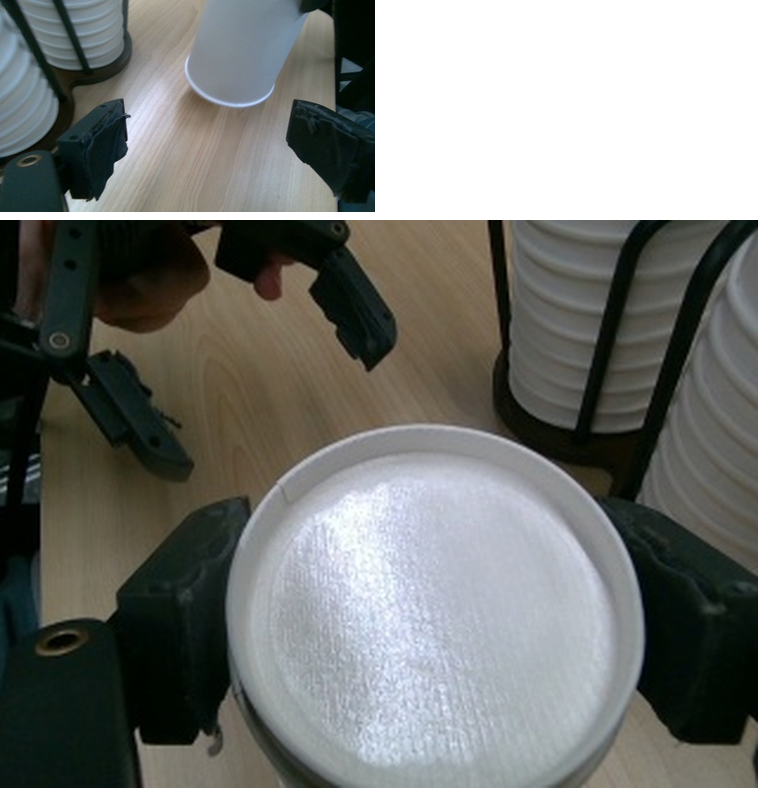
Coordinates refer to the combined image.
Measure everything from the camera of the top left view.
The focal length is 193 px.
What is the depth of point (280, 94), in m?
0.261
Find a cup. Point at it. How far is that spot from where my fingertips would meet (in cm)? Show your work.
Where the fingertips would meet: at (204, 109), depth ≈ 11.2 cm
Cup: at (242, 48), depth ≈ 14.2 cm
Forward = object depth - fingertip depth = 14.2 - 11.2 = 3.0 cm
Right of the fingertips ≈ 3.1 cm
Down from the fingertips ≈ -4.4 cm
Total distance = √(forward² + right² + down²) = √(3.0² + 3.1² + (-4.4)²) = 6.2 cm
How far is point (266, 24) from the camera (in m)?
0.127
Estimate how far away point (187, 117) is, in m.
0.210
